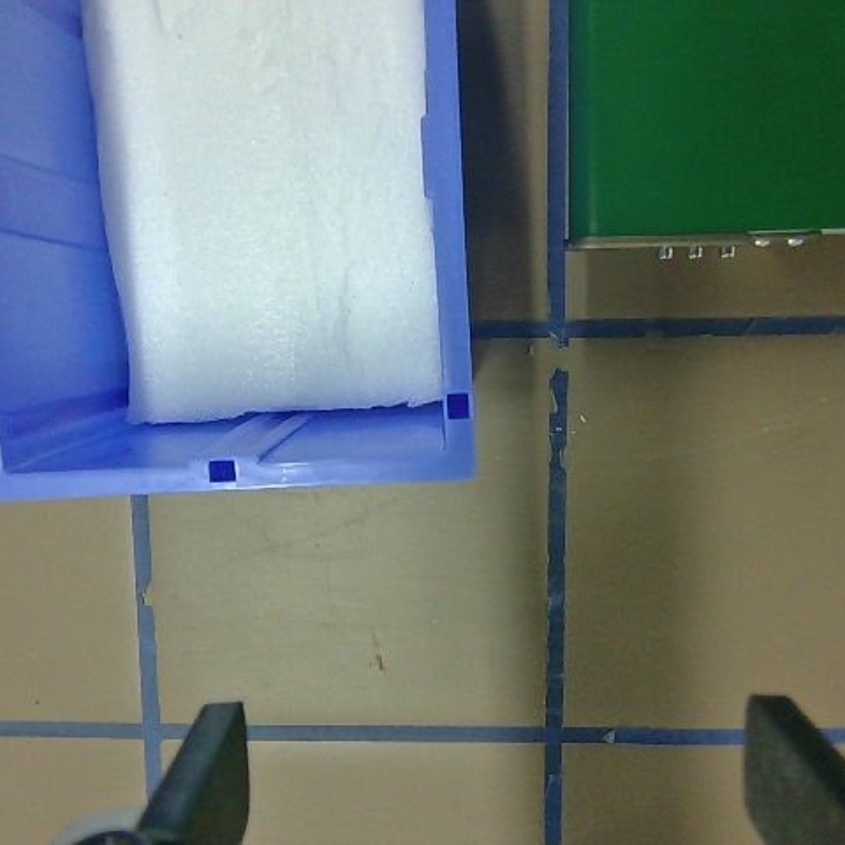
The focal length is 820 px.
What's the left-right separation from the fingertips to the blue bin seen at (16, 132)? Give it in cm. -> 18.8 centimeters left
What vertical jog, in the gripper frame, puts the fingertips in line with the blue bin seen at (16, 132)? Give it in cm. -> 16.0 centimeters up
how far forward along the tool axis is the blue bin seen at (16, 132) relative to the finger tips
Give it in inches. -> roughly 8.0 inches
